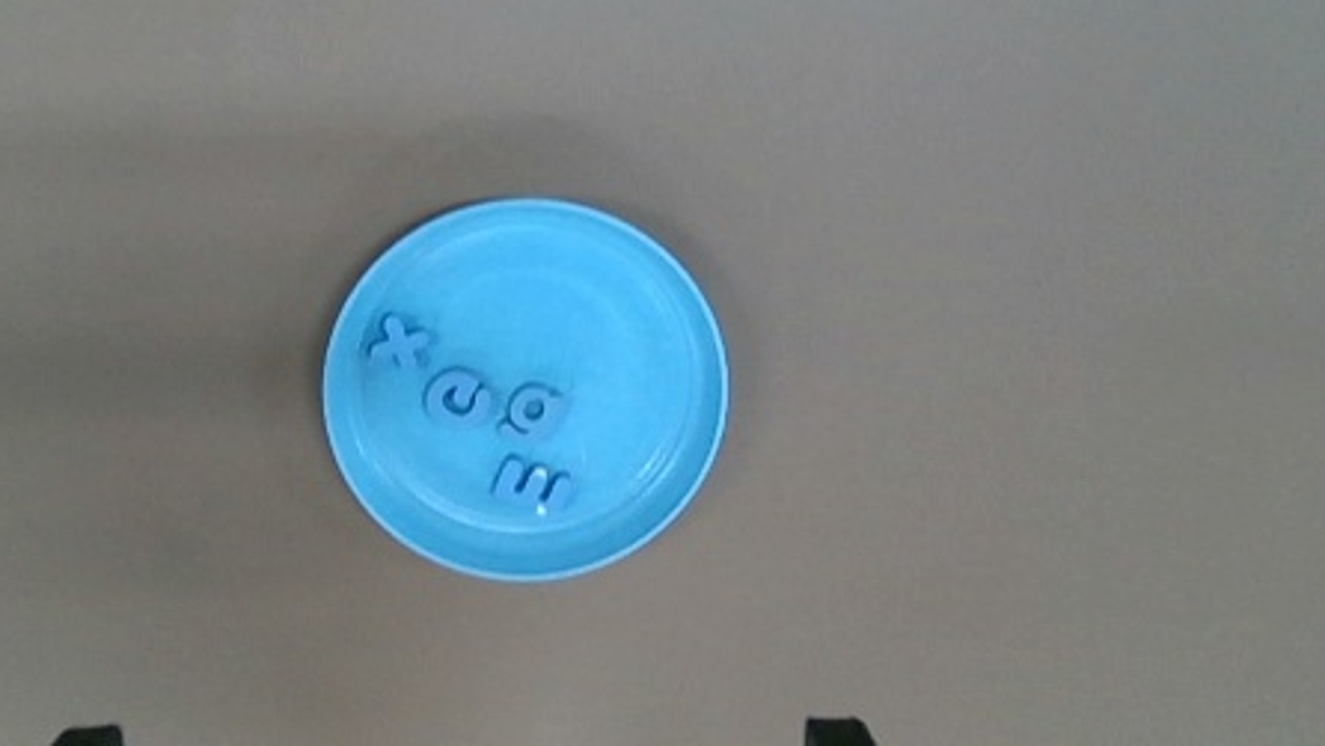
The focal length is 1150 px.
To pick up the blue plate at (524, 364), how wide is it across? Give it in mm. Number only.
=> 197
